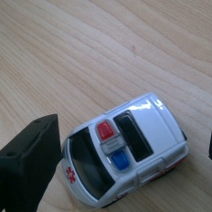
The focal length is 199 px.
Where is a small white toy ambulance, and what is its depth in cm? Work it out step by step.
Pixel: (126, 147)
Endpoints: (65, 181), (175, 119)
Apparent size = sqrt((175 - 65)^2 + (181 - 119)^2) = 126 px
Physical size ≈ 5.6 cm
Depth = focal length * physical size / apparent size = 199 * 5.6 / 126 = 8.8 cm
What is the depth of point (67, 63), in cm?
14.0
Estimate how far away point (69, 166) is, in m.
0.086
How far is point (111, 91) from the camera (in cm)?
13.2
